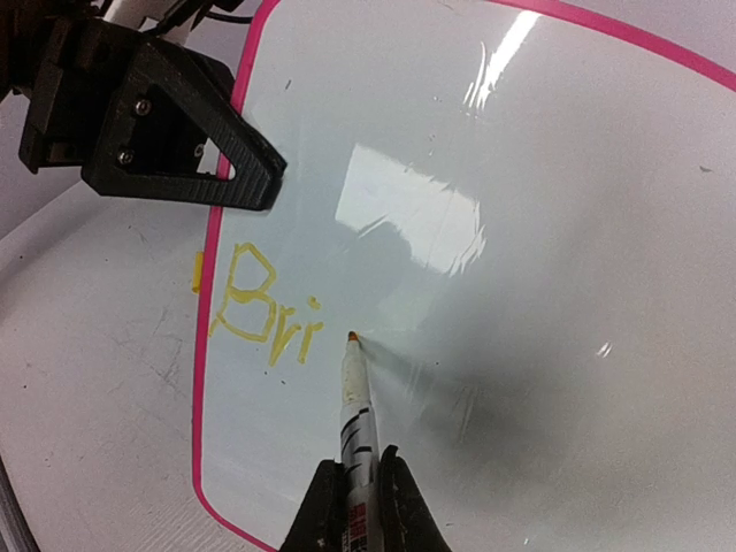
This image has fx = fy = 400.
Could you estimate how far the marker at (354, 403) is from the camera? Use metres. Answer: The marker at (354, 403) sits about 0.107 metres away.
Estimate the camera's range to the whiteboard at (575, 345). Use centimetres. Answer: I'd estimate 11.0 centimetres.
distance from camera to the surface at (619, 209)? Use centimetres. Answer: Maybe 9.8 centimetres.
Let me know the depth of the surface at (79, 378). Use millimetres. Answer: 281 millimetres from the camera.
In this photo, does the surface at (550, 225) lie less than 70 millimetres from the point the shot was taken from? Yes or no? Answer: No.
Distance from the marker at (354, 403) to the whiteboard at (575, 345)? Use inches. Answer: The distance is about 2.8 inches.
